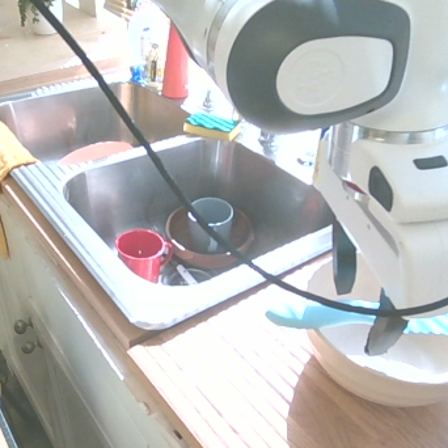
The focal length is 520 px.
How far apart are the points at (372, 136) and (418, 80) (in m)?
0.045
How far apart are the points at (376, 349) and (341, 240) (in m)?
0.105
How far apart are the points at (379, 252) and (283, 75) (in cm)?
17.4
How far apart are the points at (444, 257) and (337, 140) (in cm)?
11.1
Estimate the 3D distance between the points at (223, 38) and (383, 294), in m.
0.240
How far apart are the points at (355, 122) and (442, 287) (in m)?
0.127
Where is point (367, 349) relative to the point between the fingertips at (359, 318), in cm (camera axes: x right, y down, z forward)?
-0.8, 2.0, -4.0
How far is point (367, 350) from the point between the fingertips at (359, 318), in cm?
4.6
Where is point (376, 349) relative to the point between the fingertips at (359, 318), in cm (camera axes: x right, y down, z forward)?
-0.2, 1.9, -4.7
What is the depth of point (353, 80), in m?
0.301
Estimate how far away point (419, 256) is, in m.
0.339
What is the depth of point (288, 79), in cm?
29.8
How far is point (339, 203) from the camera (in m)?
0.468
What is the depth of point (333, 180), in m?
0.478
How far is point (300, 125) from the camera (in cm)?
31.8
